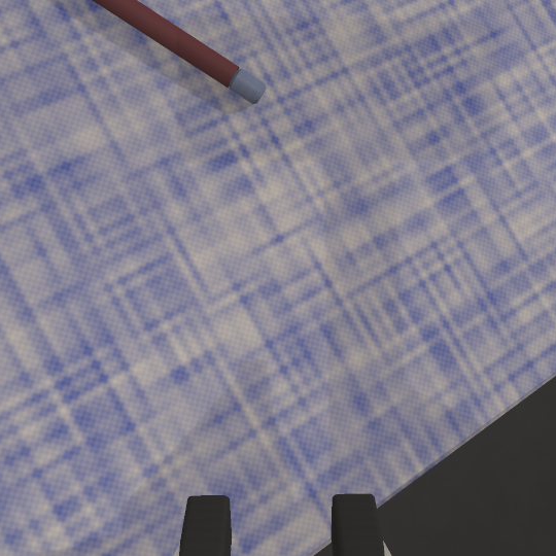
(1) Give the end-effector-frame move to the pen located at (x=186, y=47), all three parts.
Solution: 29 mm left, 69 mm up, 128 mm forward
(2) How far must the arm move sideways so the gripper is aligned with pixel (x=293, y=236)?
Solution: 5 mm right
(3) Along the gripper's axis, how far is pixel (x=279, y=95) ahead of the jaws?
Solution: 135 mm
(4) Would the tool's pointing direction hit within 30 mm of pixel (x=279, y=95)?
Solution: no
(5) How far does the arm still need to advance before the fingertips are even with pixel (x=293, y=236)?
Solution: 108 mm
